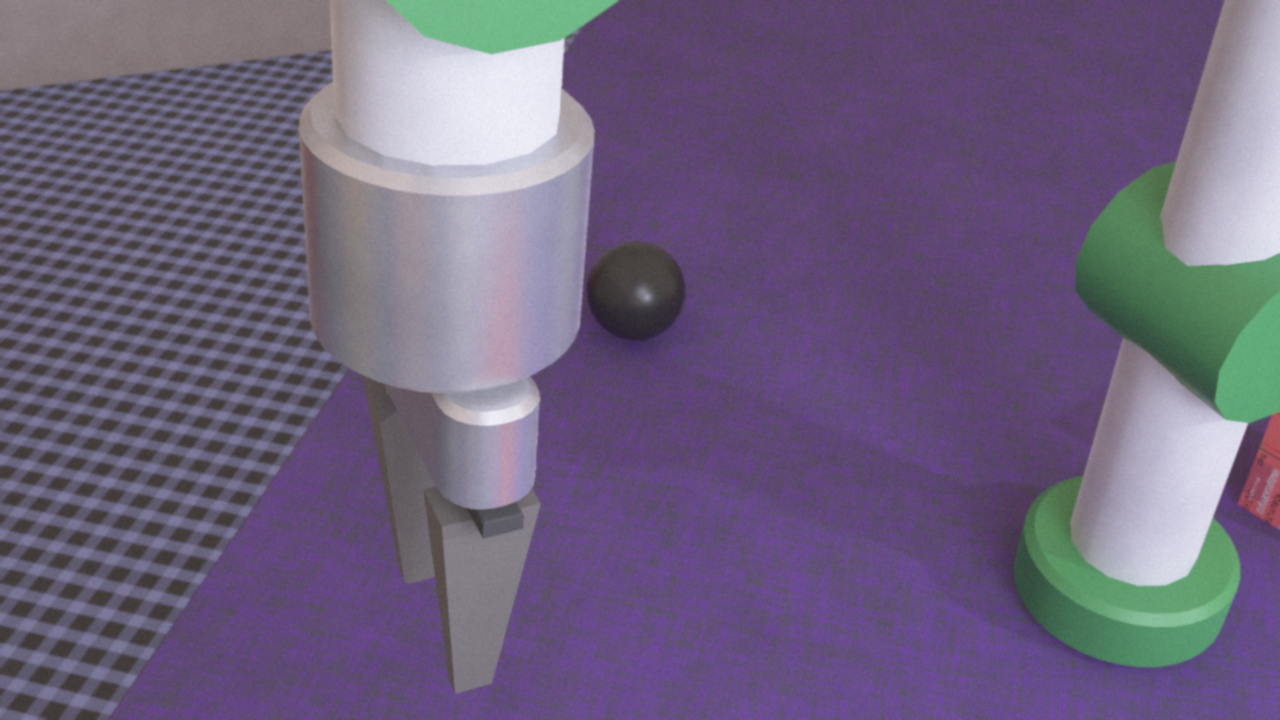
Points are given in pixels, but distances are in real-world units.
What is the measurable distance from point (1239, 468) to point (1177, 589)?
0.14 metres

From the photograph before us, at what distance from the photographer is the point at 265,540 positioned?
27.07 inches

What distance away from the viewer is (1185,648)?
62.4 centimetres

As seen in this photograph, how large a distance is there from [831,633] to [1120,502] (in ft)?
0.46

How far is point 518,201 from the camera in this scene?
33.5cm

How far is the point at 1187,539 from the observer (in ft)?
2.00

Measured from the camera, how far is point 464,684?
0.44m

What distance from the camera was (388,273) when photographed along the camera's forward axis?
0.34 meters

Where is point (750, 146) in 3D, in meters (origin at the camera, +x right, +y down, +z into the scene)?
(0.078, -0.150, 0.989)

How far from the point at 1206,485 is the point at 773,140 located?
47.9cm

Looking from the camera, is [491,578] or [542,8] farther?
[491,578]

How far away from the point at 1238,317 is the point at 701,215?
45.3 cm

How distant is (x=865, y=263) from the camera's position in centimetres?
87.8

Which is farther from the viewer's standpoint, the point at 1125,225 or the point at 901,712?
the point at 901,712

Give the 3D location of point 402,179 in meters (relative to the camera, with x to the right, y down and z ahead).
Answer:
(-0.055, -0.042, 0.328)

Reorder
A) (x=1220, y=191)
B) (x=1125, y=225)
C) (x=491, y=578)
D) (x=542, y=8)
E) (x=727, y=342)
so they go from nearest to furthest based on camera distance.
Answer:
(x=542, y=8) < (x=491, y=578) < (x=1220, y=191) < (x=1125, y=225) < (x=727, y=342)

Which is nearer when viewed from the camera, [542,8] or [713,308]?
[542,8]

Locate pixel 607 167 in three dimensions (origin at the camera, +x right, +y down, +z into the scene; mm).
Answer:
(-22, -132, 964)

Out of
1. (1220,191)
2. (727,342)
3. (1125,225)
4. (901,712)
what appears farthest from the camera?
(727,342)

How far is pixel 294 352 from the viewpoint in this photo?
1999mm

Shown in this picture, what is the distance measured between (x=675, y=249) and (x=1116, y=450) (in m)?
0.36

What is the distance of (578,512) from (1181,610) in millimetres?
284

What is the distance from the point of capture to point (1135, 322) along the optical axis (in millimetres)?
552
